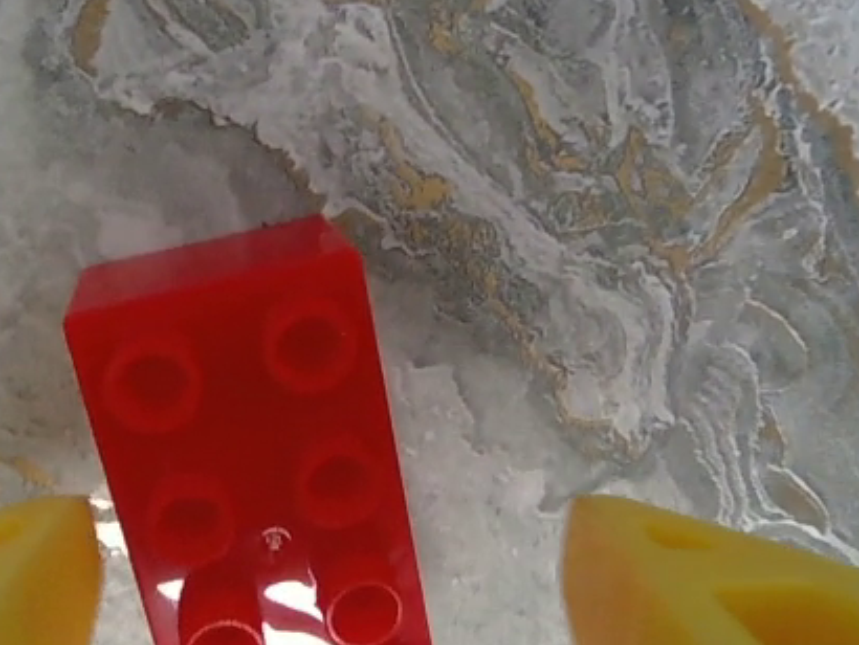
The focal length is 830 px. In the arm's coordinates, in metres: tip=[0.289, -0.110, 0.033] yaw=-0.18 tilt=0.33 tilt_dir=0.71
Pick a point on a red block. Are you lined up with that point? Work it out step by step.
Red block: at (227, 354)
Spot straight below the gripper: (329, 540)
Error right in the image ≈ -0.011 m
Error up in the image ≈ 0.023 m
Image right, in the arm's axes = (cos(yaw), sin(yaw)) = (cos(-0.18), sin(-0.18)) = (0.984, -0.179)
Image up, in the arm's axes = (-sin(yaw), cos(yaw)) = (0.179, 0.984)
Move = error right × image right + error up × image up = -0.011 × (0.984, -0.179) + 0.023 × (0.179, 0.984) = (-0.007, 0.025) m
Target = tip + move = (0.289, -0.110) + (-0.007, 0.025) = (0.282, -0.085) m
Distance to move = √((-0.007)² + 0.025²) = 0.026 m
Lined up (within 0.02 m)? 0.026 ≥ 0.02, so no
